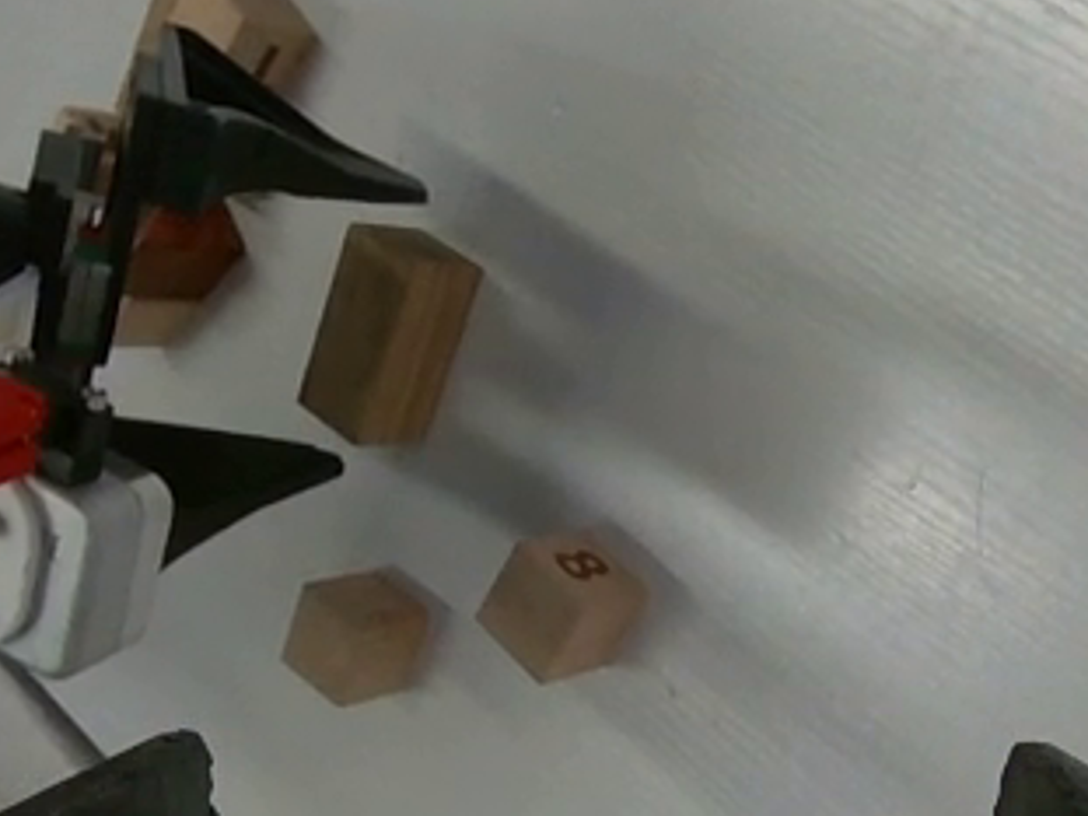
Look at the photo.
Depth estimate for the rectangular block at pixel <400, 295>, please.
Roughly 39.3cm
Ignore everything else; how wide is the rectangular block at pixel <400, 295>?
Roughly 3.9cm
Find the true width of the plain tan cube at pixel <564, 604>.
Roughly 4.2cm
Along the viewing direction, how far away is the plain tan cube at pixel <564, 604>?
Roughly 37.6cm
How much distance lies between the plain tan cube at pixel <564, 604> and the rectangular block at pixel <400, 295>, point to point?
Roughly 10.1cm
